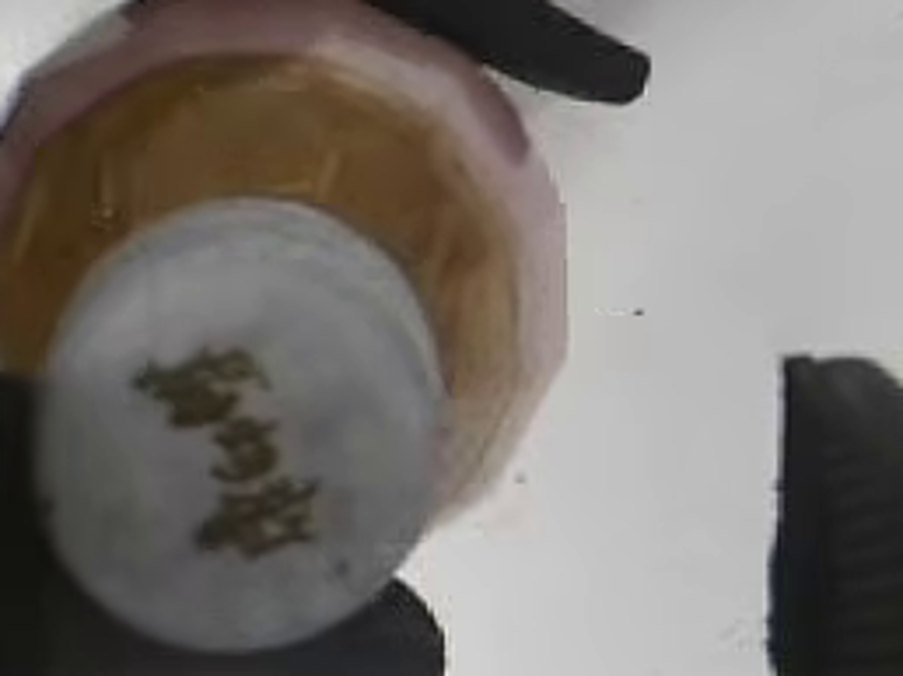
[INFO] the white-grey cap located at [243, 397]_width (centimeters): 2.7
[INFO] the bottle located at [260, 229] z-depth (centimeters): 11.7
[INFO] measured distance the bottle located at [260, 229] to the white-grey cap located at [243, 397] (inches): 0.5
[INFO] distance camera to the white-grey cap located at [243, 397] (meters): 0.112
